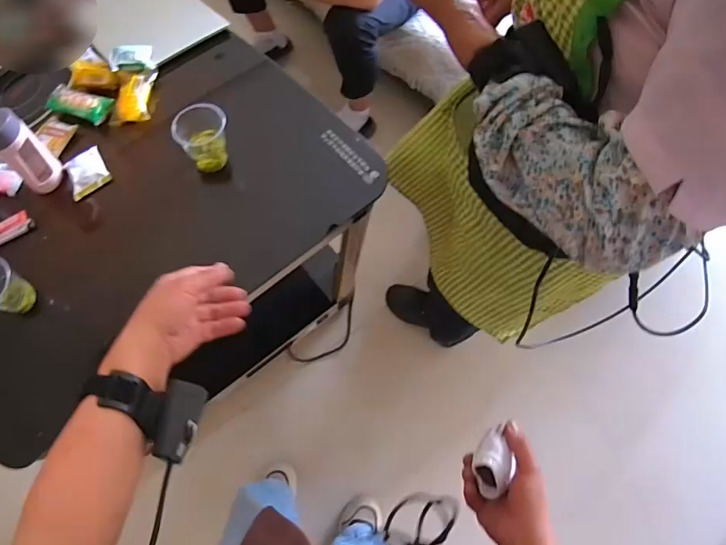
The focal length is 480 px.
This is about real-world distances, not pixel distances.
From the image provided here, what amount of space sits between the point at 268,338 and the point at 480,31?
960 mm

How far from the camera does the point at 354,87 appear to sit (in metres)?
1.159

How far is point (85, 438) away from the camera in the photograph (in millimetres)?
306

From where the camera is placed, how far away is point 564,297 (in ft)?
1.943

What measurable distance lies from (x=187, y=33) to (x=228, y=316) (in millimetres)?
601

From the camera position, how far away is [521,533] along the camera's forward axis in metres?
0.389

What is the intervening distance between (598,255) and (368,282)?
100.5cm

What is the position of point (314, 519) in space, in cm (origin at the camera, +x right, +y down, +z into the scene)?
(-9.3, 58.9, 104.7)

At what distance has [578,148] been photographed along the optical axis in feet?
1.071

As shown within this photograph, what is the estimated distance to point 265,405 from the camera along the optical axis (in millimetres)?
1141

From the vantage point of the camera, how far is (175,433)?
35.5 centimetres

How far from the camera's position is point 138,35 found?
0.772 meters

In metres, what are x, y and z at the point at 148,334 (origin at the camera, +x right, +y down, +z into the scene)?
(-0.188, 0.053, 0.392)

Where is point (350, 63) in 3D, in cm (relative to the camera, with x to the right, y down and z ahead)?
(-0.3, -50.4, 109.6)

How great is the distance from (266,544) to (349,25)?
104.8 cm

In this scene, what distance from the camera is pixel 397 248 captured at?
1.354m
